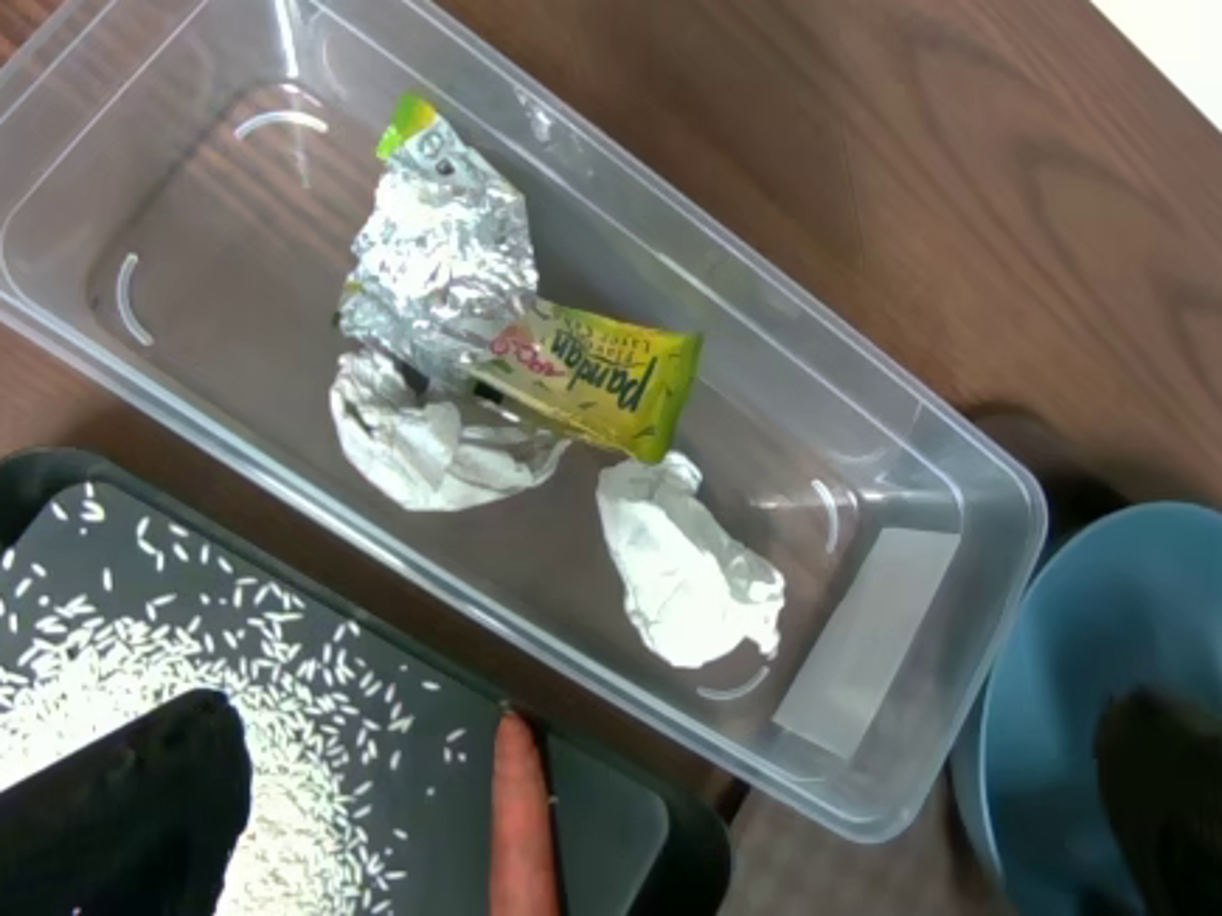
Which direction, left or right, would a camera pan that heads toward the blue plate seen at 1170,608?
right
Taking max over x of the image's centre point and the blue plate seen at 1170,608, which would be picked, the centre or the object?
the object
